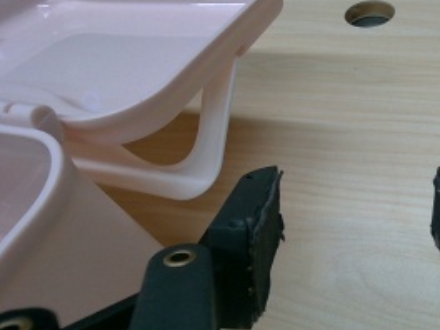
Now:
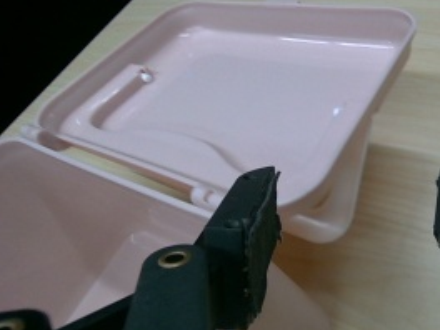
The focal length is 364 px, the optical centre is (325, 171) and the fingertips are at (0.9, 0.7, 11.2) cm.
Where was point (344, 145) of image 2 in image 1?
[183, 69]
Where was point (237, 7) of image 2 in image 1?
out of view
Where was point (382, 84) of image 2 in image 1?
[237, 20]
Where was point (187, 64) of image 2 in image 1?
[45, 34]
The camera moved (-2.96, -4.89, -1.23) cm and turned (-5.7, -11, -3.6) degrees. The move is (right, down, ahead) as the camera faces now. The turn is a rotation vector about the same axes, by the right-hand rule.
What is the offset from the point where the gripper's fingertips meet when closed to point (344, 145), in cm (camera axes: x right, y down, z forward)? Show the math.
Same point in image 1: (183, 69)
Lens distortion: small
Without the rotation = (183, 69) rotated by (5.7, 11, 3.6) degrees = (263, 29)
Disparity in y = 29 − 145 = -116 px
Pixels from centre = 29 − 171 = -142 px
Depth = (focal length × move down − pixels from centre × move ahead) / disparity = (364 × (-4.89) − (-142) × (-1.23)) / (-116) = (-1779.96 − 174.66) / (-116) = -1954.62 / (-116) = 16.9 cm
Right of the camera = (x − centre x) × depth / focal length = (344 − 325) × 16.9 / 364 = 0.9 cm
Down from the camera = (y − centre y) × depth / focal length = (145 − 171) × 16.9 / 364 = -1.2 cm
From the fingertips = (right, down, depth) − fingertips = (0.9, -1.2, 16.9) − (0.9, 0.7, 11.2) = (0.0, -1.9, 5.7) cm
Would closing now pinch that exact spot? no
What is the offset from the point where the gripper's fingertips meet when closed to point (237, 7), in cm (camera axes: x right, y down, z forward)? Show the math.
Same point in image 1: out of view, so can't triangulate
Depth by eye ≈ 27.6 cm
Right of the camera = (x − centre x) × depth / focal length = (237 − 325) × 27.6 / 364 = -6.7 cm
Down from the camera = (y − centre y) × depth / focal length = (7 − 171) × 27.6 / 364 = -12.4 cm
From the fingertips = (right, down, depth) − fingertips = (-6.7, -12.4, 27.6) − (0.9, 0.7, 11.2) = (-7.6, -13.1, 16.4) cm
Would closing now pinch that exact spot? no
